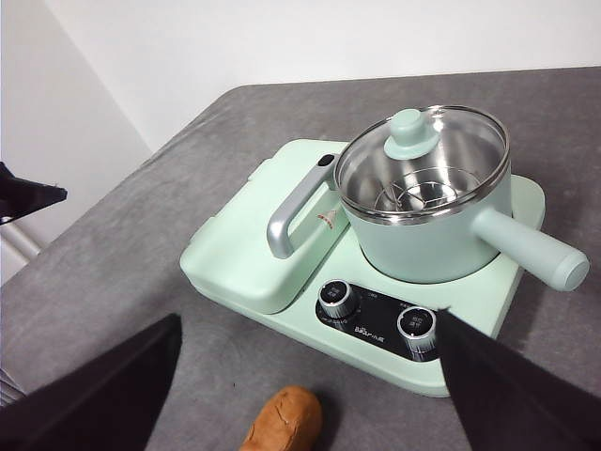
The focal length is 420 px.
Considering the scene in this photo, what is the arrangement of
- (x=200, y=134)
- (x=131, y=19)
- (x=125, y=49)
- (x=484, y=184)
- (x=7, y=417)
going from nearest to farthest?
(x=7, y=417) < (x=484, y=184) < (x=200, y=134) < (x=131, y=19) < (x=125, y=49)

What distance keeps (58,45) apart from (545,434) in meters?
1.57

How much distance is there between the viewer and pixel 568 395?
0.254ft

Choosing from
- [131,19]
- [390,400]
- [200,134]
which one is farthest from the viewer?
[131,19]

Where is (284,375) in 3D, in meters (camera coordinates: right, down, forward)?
(-0.025, 0.160, 0.449)

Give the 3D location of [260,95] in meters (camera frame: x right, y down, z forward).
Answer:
(-0.115, -0.311, 1.024)

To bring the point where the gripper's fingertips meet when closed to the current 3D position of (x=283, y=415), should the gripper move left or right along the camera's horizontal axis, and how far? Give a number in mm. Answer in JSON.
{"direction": "left", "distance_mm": 22}

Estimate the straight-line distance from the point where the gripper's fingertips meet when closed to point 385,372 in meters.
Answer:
0.26

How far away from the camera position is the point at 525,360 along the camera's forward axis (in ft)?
0.30

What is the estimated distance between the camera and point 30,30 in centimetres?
122.2

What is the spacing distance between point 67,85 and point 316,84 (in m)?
0.88

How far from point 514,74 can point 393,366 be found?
56.8 cm

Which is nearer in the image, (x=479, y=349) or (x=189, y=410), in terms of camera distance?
(x=479, y=349)

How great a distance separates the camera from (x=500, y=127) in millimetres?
375

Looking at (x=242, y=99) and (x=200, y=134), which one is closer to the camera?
(x=200, y=134)

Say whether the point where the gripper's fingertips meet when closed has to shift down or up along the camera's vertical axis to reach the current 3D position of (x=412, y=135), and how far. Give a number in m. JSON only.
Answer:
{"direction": "up", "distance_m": 0.106}

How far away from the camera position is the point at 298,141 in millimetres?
612

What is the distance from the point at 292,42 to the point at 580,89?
0.57 metres

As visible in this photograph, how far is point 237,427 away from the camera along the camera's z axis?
0.42m

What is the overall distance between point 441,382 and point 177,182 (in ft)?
2.18

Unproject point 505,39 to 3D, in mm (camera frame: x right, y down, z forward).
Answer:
(319, -297, 686)

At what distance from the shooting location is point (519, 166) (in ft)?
1.79

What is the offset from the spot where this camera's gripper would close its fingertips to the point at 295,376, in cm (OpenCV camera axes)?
(-1.4, 13.0, 32.0)

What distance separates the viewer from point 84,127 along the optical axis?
1.43 meters

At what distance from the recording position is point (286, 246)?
43.9 centimetres

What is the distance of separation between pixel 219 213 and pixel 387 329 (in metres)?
0.28

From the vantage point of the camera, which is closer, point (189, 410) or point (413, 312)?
point (413, 312)
